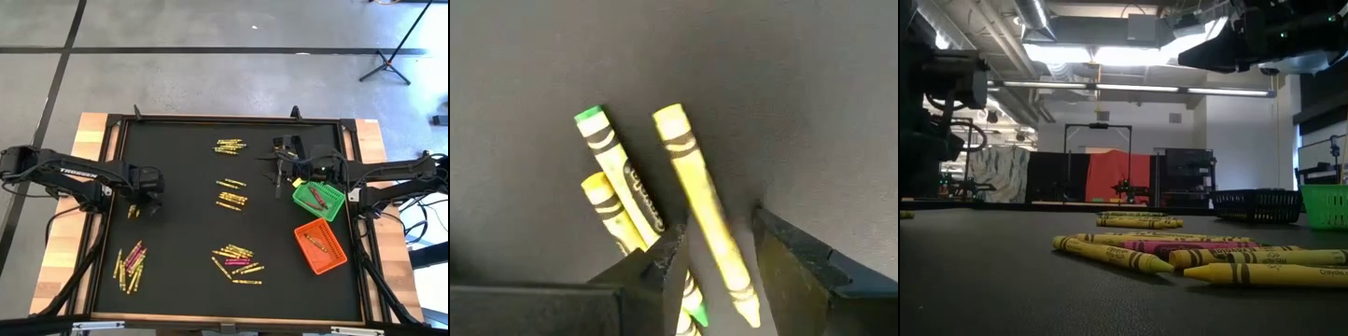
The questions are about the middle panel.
<question>What's the distance to the green-tipped crayon seen at column 615, row 163 from the camera position?</question>
<answer>9.6 cm</answer>
<question>Need depth of point column 481, row 85 from the camera.</question>
<answer>9.5 cm</answer>
<question>how far between point column 537, row 127 and the green-tipped crayon seen at column 615, row 163</question>
<answer>2.9 cm</answer>
<question>How much is the distance from point column 727, row 256 to point column 681, row 51?</question>
<answer>7.0 cm</answer>
<question>What's the camera's distance to point column 537, row 127?</question>
<answer>9.9 cm</answer>
<question>Find the distance between point column 727, row 256 and the camera.</question>
<answer>10.6 cm</answer>
<question>How far away from the viewer does point column 533, row 122 sit?</question>
<answer>9.9 cm</answer>
